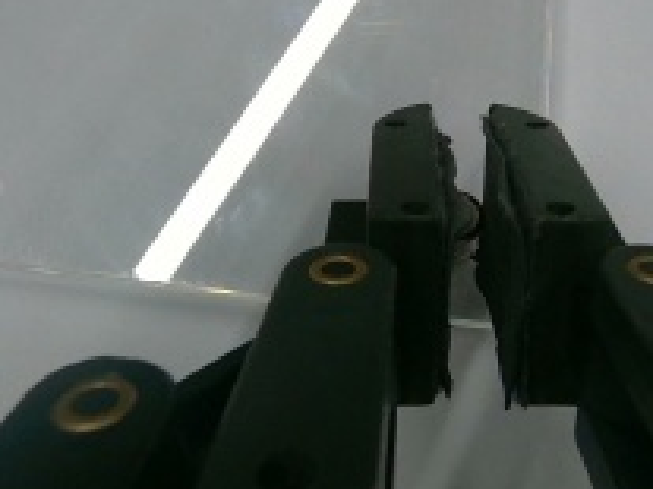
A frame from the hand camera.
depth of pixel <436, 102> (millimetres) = 121
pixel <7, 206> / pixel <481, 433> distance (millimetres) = 88
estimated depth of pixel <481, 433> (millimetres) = 106
